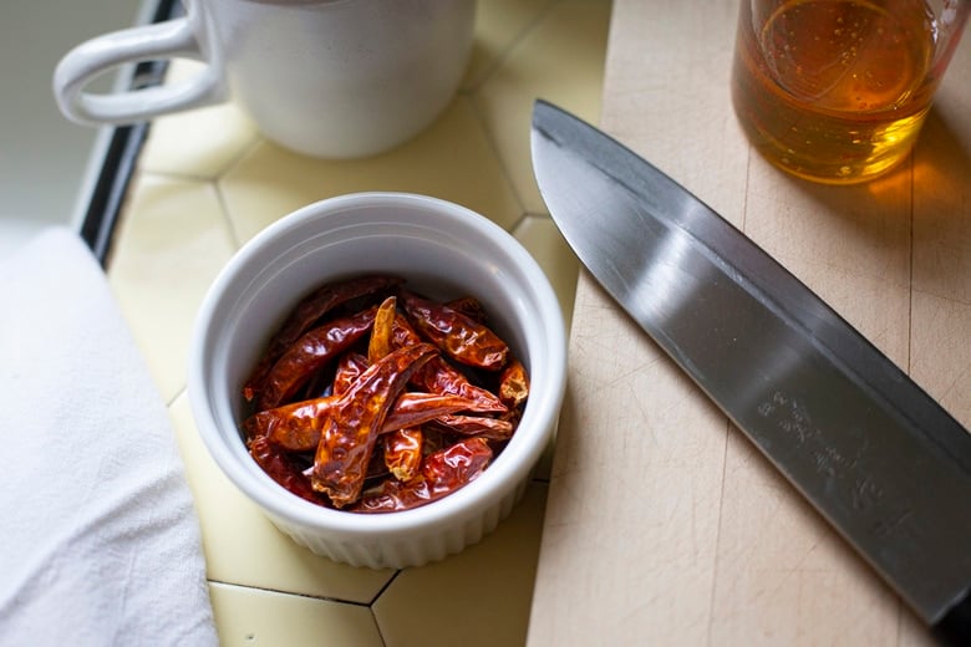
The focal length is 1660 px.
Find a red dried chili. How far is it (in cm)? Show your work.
Location: (361, 423)
Edge pixels: (323, 492), (408, 346)
Size in the image = sqrt((408 - 323)**2 + (492 - 346)**2) = 169 px
Physical size ~ 3.8 cm
Distance = focal length * physical size / size in the image = 1660 * 3.8 / 169 = 37.3 cm
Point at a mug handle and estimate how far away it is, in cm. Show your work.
Location: (133, 52)
Edge pixels: (54, 90), (217, 56)
Size in the image = sqrt((217 - 54)**2 + (90 - 56)**2) = 167 px
Physical size ~ 4.3 cm
Distance = focal length * physical size / size in the image = 1660 * 4.3 / 167 = 42.7 cm
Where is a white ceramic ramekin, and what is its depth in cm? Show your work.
Location: (428, 268)
Edge pixels: (342, 197), (425, 563)
Size in the image = sqrt((425 - 342)**2 + (563 - 197)**2) = 375 px
Physical size ~ 8.8 cm
Distance = focal length * physical size / size in the image = 1660 * 8.8 / 375 = 39.0 cm
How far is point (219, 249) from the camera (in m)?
0.45
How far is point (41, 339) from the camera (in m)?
0.42
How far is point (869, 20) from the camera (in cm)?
40.8
